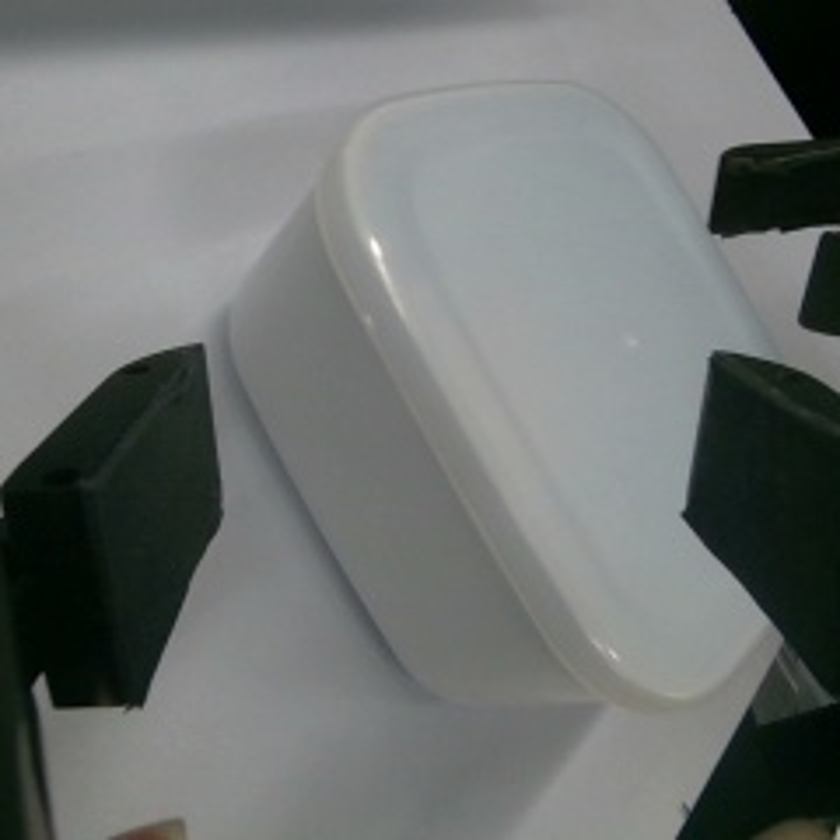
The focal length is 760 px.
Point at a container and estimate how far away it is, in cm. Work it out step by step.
Pixel: (523, 390)
Opposite edges: (367, 116), (695, 706)
Apparent size = √((695 - 367)² + (706 - 116)²) = 675 px
True size ≈ 12.0 cm
Depth = focal length · true size / apparent size = 760 · 12.0 / 675 = 13.5 cm
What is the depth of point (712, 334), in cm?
18.4
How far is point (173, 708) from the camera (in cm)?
14.4
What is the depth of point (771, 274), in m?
0.38
